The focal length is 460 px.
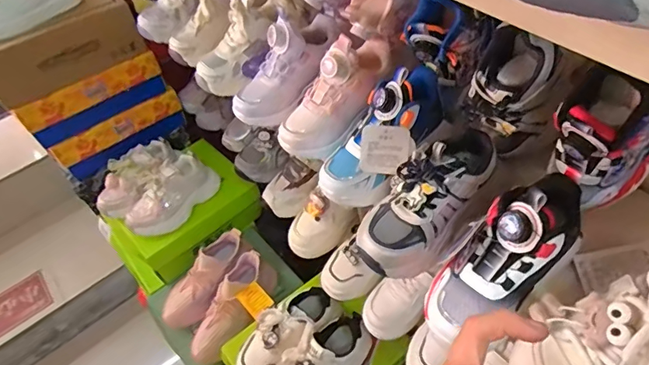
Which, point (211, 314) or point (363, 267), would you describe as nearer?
point (363, 267)

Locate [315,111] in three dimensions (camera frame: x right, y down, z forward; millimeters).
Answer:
(-10, -87, 559)

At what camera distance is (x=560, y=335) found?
1.204ft

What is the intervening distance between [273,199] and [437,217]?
40.6 cm

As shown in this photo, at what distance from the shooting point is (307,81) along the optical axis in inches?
23.70

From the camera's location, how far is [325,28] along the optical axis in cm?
61.7

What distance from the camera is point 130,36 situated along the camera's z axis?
796 mm

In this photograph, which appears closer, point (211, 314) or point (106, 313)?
point (211, 314)

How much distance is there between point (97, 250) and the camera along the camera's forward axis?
1.380 metres

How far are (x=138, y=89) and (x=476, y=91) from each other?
66.3 centimetres

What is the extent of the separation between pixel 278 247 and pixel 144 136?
362 mm

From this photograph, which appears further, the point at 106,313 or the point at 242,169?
the point at 106,313

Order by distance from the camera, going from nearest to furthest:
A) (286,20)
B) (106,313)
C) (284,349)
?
(286,20) → (284,349) → (106,313)

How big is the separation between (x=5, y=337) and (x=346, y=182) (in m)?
1.225

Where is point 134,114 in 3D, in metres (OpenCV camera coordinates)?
(-0.363, -0.130, 0.898)

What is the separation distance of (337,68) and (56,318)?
3.975 feet

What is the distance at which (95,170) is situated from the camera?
910mm

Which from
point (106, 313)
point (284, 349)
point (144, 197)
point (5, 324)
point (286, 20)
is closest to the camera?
point (286, 20)

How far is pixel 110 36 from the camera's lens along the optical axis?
2.575 ft

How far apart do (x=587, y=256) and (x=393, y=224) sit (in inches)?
7.53

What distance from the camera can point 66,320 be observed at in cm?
135.2

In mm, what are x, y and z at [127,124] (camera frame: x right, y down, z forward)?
(-377, -111, 902)

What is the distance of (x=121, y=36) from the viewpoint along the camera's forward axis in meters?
0.788
